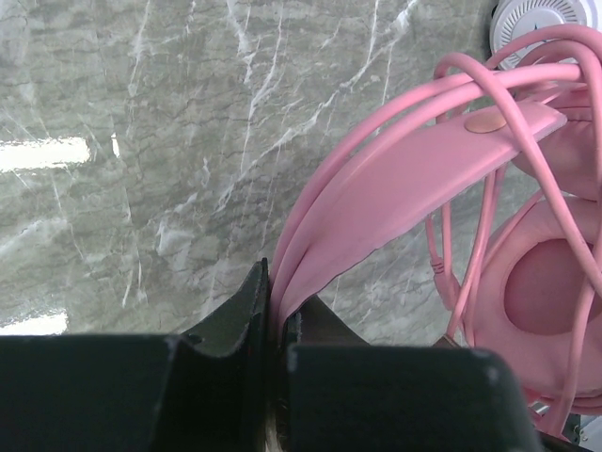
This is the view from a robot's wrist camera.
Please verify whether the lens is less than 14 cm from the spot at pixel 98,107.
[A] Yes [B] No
B
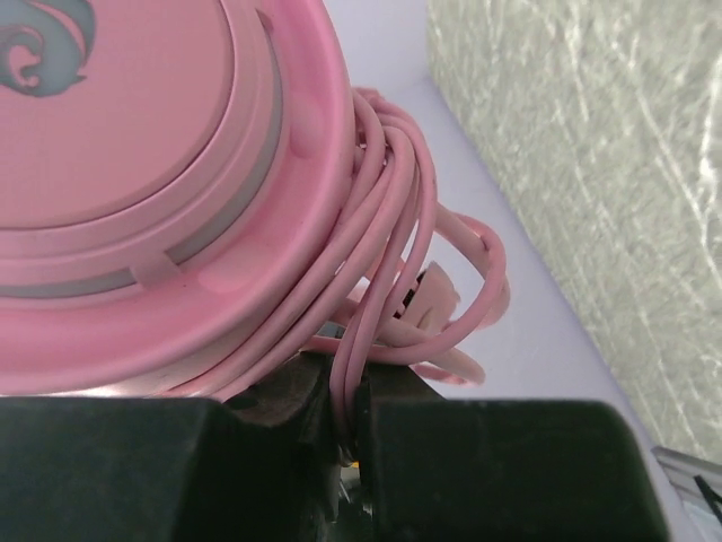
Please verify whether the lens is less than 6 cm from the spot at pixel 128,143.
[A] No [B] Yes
A
